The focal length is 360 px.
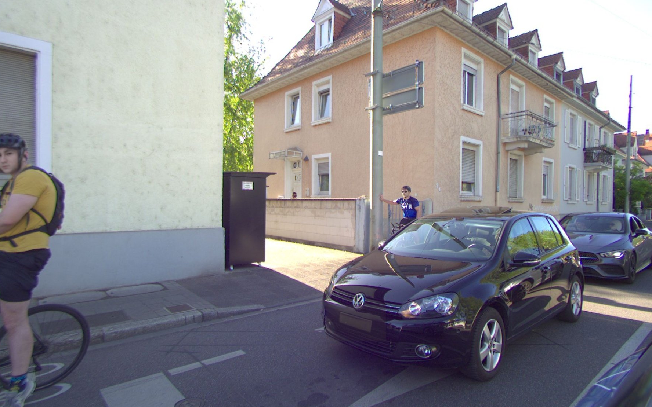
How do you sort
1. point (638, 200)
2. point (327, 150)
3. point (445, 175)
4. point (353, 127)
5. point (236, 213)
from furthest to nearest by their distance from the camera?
point (638, 200) > point (327, 150) > point (353, 127) > point (445, 175) > point (236, 213)

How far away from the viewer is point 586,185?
2398 cm

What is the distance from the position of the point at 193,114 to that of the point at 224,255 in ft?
8.78

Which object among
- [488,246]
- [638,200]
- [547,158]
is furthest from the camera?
[638,200]

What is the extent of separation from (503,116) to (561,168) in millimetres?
7834

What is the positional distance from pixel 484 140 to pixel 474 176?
1413 millimetres

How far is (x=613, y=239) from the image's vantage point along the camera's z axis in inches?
299

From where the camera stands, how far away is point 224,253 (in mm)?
7108

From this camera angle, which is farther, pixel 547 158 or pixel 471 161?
pixel 547 158

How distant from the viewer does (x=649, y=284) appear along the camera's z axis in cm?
721

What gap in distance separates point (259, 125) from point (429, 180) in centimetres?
1131

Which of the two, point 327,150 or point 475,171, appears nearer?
point 475,171

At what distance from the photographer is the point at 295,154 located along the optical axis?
1722cm

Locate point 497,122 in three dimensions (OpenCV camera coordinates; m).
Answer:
(7.03, -3.20, 15.22)

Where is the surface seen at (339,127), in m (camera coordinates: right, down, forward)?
(0.55, -3.14, 15.57)

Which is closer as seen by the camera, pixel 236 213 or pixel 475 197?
pixel 236 213

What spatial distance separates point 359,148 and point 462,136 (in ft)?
12.6

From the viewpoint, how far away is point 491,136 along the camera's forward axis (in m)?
14.9

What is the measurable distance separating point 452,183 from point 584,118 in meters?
16.0

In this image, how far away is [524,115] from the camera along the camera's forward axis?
17.3 metres

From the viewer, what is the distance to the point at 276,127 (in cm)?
1914

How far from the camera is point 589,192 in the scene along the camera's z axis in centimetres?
2417

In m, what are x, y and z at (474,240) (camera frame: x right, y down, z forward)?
(2.07, 0.50, 5.19)
